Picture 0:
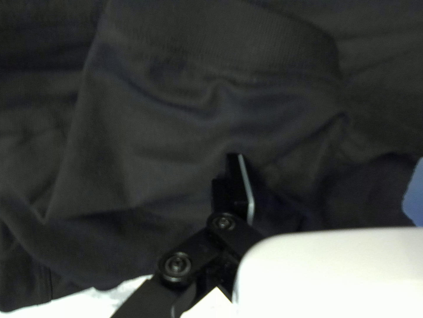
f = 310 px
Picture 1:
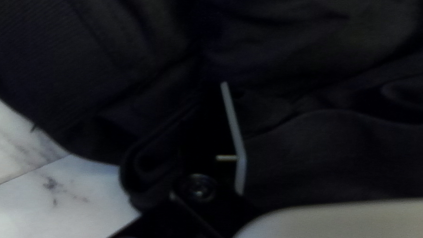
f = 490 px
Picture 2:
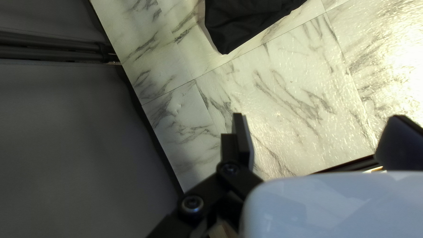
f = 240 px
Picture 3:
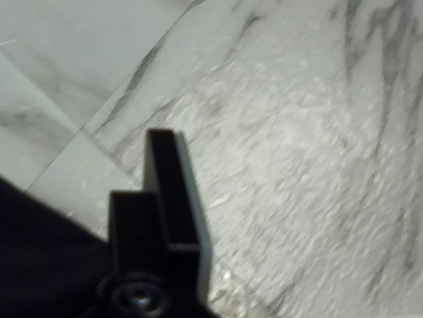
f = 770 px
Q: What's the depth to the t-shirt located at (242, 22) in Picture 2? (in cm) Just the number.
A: 49.0
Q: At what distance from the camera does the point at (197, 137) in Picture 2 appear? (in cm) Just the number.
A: 59.4
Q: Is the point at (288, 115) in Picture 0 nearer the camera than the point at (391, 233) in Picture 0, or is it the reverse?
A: point at (391, 233) in Picture 0
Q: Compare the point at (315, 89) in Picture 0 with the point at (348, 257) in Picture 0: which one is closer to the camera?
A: point at (348, 257) in Picture 0
